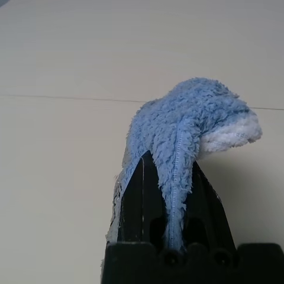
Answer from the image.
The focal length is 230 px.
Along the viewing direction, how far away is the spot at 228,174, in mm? Somewhere near 223 millimeters.
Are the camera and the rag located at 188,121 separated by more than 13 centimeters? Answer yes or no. no
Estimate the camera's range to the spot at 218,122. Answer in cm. Around 9.9 centimeters.
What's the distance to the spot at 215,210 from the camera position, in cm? Its depth is about 8.3 centimeters.
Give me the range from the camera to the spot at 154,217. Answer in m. Around 0.081 meters.
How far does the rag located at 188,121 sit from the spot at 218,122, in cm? Estimated: 1.3 centimeters.
